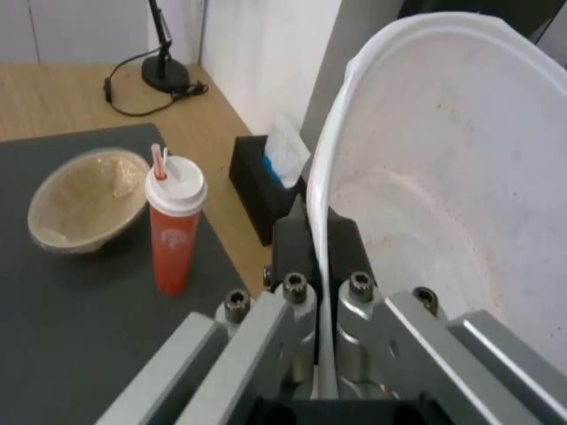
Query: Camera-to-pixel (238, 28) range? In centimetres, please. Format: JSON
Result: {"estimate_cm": 90.2}
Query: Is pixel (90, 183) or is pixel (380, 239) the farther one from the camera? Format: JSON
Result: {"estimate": "pixel (90, 183)"}
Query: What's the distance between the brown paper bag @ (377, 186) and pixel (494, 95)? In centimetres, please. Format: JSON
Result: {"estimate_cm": null}
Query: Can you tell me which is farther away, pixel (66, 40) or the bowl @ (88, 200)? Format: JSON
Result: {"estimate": "pixel (66, 40)"}
